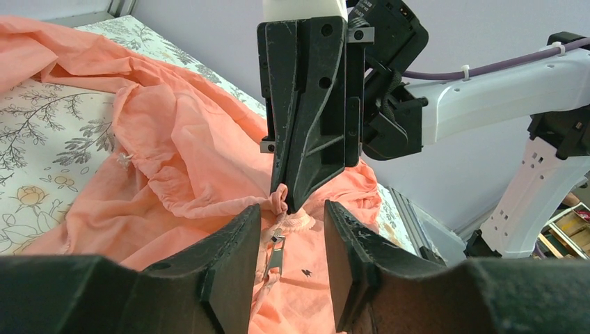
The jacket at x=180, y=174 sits 192 millimetres from the gripper's fingertips.
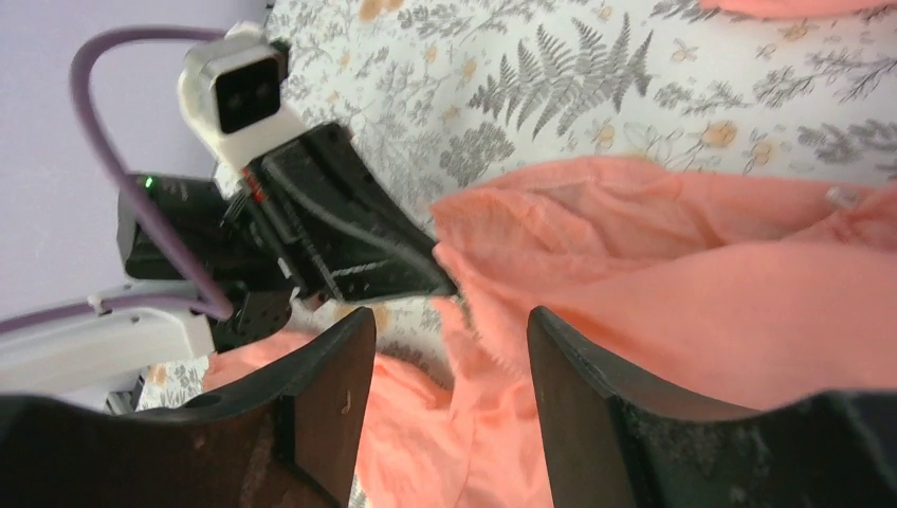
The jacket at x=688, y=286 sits 147 millimetres from the gripper's fingertips.
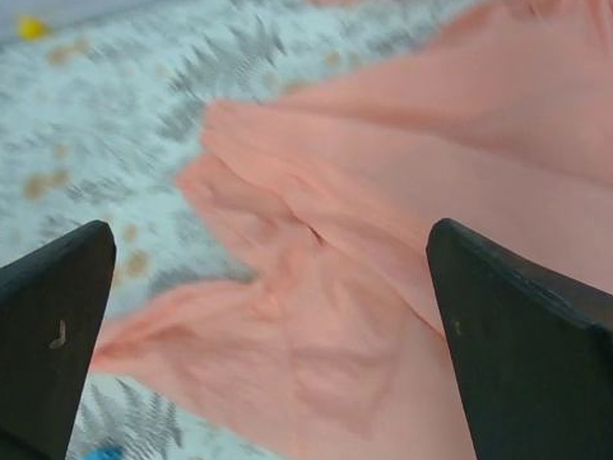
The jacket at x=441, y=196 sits 341 millimetres from the gripper's fingertips.
